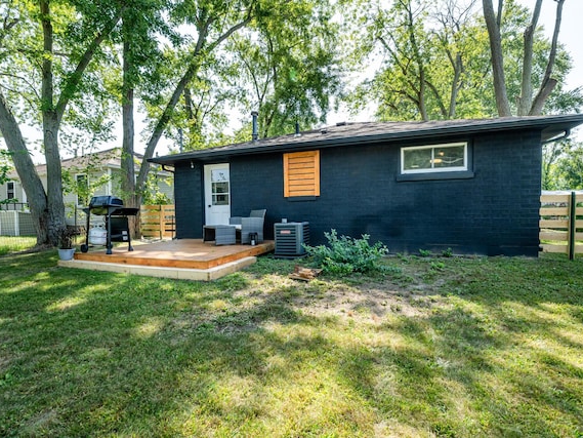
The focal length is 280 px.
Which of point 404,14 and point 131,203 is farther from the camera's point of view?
point 404,14

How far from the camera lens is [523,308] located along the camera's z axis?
3037mm

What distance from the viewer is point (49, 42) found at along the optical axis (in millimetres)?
7030

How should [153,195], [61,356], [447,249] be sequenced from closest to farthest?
[61,356] → [447,249] → [153,195]

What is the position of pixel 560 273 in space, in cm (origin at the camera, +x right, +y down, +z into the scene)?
(398, 81, 428)

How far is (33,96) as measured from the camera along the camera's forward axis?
30.0 feet

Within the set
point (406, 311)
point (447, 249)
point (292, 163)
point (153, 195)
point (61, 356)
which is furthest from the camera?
point (153, 195)

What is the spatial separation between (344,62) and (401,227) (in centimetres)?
1279

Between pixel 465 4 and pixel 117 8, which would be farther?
pixel 465 4

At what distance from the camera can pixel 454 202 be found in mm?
5720

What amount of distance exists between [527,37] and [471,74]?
6838 millimetres

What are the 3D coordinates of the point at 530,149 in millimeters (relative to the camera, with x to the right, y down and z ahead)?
(4384, -1281, 5305)

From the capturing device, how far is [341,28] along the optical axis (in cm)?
1439

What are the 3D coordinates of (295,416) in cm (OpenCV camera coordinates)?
(2, 105, 149)

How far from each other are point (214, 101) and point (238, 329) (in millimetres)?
15927

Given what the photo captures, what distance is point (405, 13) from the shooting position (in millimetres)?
13304

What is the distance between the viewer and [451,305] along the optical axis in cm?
313

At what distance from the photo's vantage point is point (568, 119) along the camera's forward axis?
4.86 metres

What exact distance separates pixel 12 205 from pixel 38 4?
37.5 ft

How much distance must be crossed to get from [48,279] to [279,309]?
3874 millimetres

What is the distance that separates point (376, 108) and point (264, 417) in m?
17.9

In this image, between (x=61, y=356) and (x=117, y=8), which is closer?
(x=61, y=356)

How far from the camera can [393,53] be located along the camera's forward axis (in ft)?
45.8
